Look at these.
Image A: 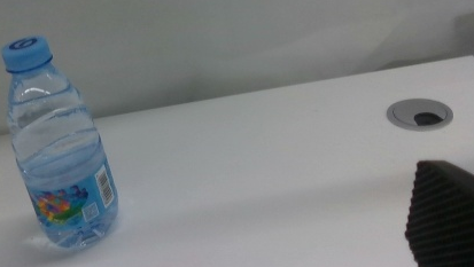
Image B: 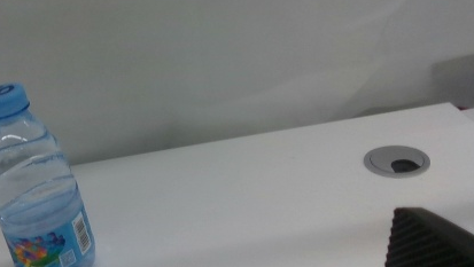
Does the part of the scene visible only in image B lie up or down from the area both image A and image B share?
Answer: Up
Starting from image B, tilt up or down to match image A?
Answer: Down
